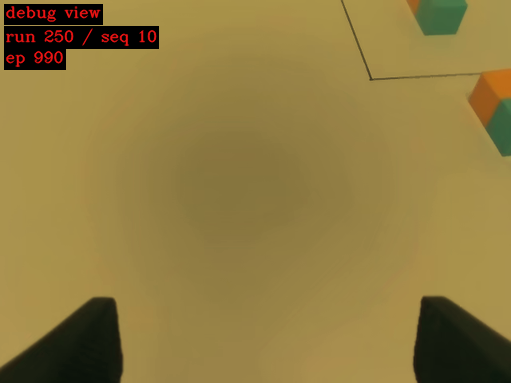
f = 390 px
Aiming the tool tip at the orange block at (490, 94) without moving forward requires 9in to the right and 0in up.
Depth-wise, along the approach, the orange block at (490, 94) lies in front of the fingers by 11in.
